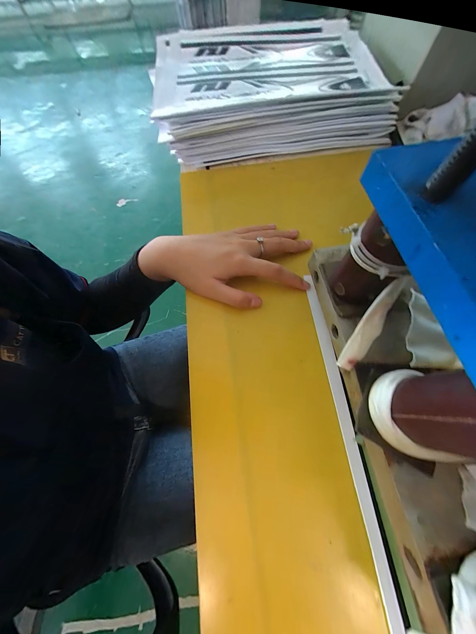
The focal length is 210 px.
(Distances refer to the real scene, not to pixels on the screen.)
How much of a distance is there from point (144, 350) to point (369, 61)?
0.749m

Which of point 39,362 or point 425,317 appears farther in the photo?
point 39,362

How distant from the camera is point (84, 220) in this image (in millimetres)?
1481

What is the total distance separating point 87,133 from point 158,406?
2665 mm

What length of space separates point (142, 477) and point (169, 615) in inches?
6.99

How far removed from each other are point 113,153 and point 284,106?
2.015 metres

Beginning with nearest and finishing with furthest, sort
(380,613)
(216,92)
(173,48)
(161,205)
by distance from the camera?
1. (380,613)
2. (216,92)
3. (173,48)
4. (161,205)

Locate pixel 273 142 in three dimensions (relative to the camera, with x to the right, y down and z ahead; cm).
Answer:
(5.2, -25.8, 31.0)

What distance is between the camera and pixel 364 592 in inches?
5.81

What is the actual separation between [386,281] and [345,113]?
0.306 m

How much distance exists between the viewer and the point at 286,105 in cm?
27.0

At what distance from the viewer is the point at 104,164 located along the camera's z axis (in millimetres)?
1688

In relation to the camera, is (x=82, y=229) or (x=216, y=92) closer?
(x=216, y=92)

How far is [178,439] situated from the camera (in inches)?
15.56

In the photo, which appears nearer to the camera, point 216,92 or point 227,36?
point 216,92

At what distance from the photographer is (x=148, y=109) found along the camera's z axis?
6.174 ft

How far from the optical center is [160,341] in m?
0.476

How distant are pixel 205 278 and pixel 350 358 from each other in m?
0.152

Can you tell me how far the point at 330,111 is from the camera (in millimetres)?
293

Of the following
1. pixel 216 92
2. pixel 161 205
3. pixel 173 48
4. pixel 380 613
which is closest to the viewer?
pixel 380 613

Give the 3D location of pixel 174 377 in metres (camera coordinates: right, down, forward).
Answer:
(-0.135, 0.128, 0.444)

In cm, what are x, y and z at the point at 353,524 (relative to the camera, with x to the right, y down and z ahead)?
(9.0, 16.1, 16.3)

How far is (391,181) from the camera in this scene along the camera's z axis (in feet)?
0.325
